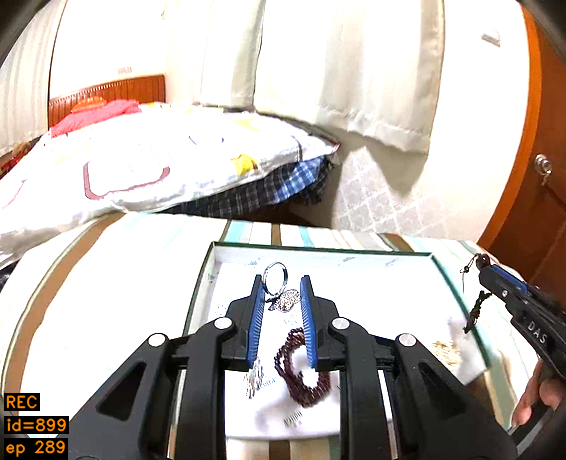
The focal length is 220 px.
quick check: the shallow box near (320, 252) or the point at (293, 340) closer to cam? The point at (293, 340).
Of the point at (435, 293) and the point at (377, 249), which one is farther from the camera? The point at (377, 249).
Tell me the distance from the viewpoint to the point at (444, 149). ~590 mm.
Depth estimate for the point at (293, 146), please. ~731 mm.
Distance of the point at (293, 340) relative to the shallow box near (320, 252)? ~119 mm.
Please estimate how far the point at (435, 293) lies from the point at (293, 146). ~636 mm.
